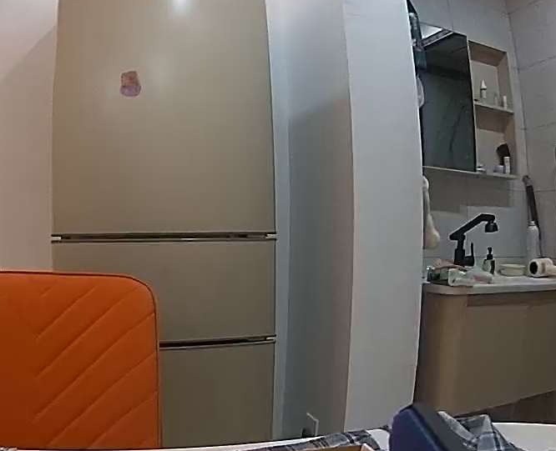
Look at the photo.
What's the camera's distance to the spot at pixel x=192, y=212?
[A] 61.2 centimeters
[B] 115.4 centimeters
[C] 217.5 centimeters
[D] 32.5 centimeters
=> [B]
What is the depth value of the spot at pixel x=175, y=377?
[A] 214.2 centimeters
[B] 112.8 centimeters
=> [B]
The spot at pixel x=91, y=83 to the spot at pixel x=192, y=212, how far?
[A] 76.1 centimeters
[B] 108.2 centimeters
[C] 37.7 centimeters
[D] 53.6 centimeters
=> [C]
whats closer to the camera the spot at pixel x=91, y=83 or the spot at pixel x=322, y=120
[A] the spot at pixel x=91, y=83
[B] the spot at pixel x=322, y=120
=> [A]
